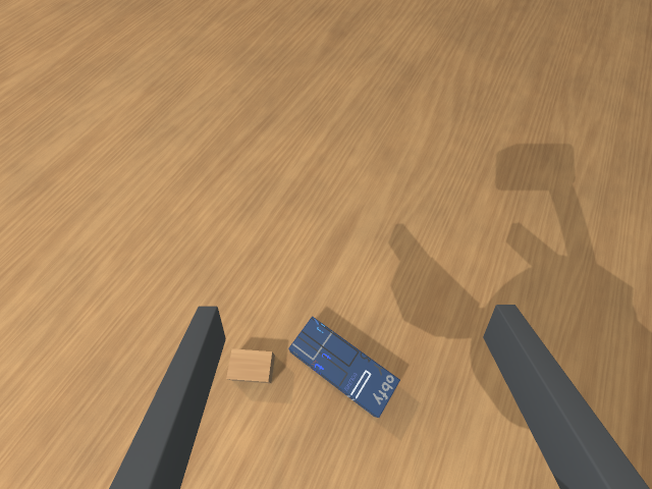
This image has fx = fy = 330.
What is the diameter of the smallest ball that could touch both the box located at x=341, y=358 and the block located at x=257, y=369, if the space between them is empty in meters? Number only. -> 0.012
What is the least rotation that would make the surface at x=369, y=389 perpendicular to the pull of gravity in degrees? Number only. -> 0
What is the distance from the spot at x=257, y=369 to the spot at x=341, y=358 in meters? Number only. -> 0.062
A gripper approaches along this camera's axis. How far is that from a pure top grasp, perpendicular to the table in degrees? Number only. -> 26
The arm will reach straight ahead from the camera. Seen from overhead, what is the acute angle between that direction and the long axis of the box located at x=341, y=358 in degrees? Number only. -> 59
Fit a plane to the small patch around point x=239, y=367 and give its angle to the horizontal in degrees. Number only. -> 0
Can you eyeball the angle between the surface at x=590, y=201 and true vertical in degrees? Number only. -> 90
